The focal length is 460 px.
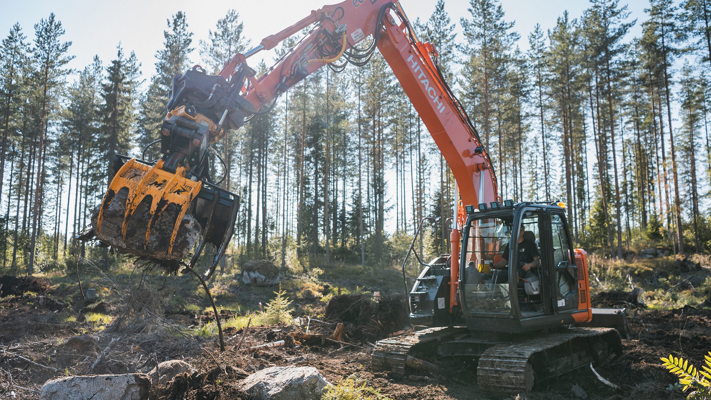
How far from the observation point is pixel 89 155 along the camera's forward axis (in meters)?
28.4

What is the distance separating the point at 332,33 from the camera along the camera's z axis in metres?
6.35

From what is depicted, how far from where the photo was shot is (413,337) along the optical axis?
20.9 feet

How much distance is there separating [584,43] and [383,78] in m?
10.9

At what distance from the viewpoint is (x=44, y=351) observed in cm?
654

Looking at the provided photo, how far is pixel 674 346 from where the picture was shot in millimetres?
7258

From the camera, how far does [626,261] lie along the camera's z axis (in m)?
23.5

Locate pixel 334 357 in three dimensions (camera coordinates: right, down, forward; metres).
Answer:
(-0.33, 2.44, 7.05)

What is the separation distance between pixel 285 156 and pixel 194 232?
29.7m

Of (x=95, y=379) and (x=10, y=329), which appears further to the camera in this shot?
(x=10, y=329)

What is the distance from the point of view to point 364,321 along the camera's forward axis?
9211 millimetres

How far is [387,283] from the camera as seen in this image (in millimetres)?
21969

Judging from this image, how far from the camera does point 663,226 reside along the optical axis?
27.2 metres

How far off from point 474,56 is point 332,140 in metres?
12.9

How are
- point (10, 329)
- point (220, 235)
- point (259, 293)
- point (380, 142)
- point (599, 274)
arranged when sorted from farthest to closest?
1. point (380, 142)
2. point (599, 274)
3. point (259, 293)
4. point (10, 329)
5. point (220, 235)

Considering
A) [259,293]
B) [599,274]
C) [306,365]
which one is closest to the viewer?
[306,365]

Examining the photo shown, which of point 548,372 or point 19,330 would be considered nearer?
point 548,372

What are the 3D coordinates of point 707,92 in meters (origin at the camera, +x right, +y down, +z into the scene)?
(18.53, -5.66, 23.94)

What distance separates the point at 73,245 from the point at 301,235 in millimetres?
24173

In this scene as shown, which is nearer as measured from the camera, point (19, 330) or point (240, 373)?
point (240, 373)

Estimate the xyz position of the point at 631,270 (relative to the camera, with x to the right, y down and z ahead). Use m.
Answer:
(13.07, 3.35, 21.52)

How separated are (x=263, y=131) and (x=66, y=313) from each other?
20.4 meters

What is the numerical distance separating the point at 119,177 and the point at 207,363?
217cm
